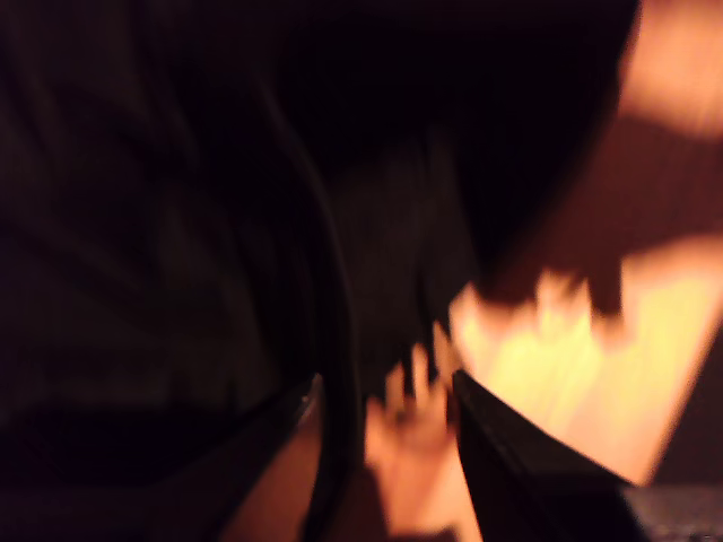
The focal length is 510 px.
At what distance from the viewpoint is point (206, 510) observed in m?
0.068

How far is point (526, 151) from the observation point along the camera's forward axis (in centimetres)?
23.5

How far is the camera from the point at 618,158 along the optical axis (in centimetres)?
24.9

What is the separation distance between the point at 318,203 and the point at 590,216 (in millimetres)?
130

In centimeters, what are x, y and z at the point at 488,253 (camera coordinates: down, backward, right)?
(-1.3, -22.9, 5.1)

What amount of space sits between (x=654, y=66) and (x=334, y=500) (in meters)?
0.259

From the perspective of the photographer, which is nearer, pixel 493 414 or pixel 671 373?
pixel 493 414

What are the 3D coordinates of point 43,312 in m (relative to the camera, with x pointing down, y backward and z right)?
(0.011, -0.190, -0.122)

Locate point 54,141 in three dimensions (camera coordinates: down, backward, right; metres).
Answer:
(-0.053, -0.196, -0.122)

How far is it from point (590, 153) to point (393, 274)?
0.114 meters

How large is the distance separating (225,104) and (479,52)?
0.114 m

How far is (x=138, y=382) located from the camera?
19.4 cm

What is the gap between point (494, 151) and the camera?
9.07 inches

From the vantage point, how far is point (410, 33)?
22.2cm

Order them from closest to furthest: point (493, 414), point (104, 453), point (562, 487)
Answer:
point (562, 487) → point (493, 414) → point (104, 453)

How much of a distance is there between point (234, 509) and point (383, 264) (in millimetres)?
150

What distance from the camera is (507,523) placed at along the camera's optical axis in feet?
0.305

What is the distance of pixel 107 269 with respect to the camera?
0.642 ft

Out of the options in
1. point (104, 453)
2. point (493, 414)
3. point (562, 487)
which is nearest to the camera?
point (562, 487)

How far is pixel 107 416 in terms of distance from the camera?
0.625 feet

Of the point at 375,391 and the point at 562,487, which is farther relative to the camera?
the point at 375,391

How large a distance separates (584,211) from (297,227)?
13.6cm
